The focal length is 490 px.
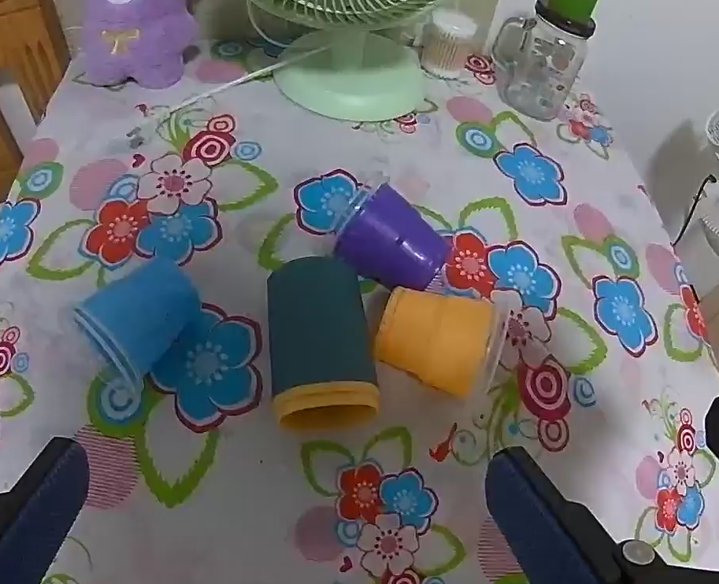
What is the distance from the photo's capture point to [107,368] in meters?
0.315

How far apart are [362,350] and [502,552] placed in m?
0.176

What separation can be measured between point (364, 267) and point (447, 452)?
148mm

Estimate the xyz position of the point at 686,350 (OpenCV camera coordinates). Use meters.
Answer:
(0.335, 0.055, 0.406)

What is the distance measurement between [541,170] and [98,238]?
0.450 metres

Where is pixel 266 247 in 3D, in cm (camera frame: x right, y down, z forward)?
(-7.6, -3.7, 39.0)

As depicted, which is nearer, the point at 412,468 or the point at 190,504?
the point at 190,504

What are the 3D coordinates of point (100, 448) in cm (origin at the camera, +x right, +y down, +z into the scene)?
(-17.5, 10.8, 28.5)

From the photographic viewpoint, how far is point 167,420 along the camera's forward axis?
305 mm

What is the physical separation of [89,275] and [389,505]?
293 millimetres

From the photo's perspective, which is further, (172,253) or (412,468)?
(172,253)

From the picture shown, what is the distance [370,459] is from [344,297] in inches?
4.38

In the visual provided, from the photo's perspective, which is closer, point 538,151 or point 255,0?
point 255,0

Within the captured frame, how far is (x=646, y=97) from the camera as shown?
68.4 centimetres

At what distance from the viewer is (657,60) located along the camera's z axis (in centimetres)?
61.7

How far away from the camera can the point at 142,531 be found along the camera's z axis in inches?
10.35

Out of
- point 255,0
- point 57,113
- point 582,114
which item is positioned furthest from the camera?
point 582,114

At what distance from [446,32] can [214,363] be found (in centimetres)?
44.7

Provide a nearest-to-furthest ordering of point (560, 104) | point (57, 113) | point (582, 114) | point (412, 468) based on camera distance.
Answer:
point (412, 468), point (57, 113), point (560, 104), point (582, 114)

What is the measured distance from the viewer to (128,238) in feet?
1.228

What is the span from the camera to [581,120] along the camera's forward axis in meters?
0.567

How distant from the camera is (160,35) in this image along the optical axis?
430 mm

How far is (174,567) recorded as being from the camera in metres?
0.255
